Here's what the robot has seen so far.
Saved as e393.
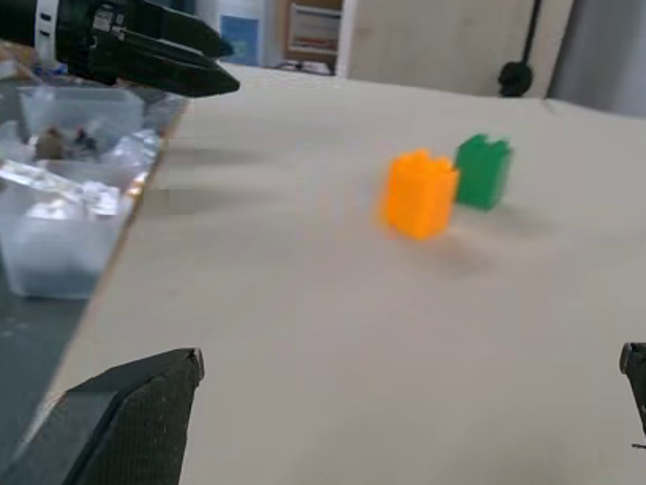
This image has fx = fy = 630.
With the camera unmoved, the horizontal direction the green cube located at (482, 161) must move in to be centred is left.
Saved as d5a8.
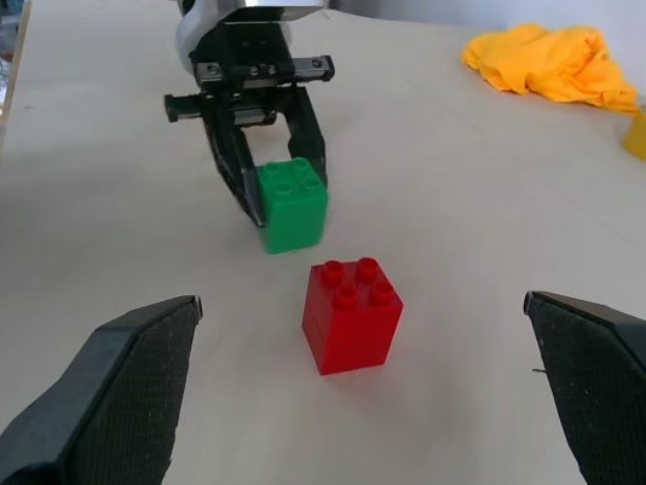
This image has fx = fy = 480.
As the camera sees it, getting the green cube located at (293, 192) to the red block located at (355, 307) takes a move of 3.1 cm to the right, 5.5 cm down and 6.8 cm back.
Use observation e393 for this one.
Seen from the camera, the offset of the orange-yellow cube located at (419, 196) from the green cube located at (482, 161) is 4.5 cm to the left, 3.5 cm down and 6.3 cm back.
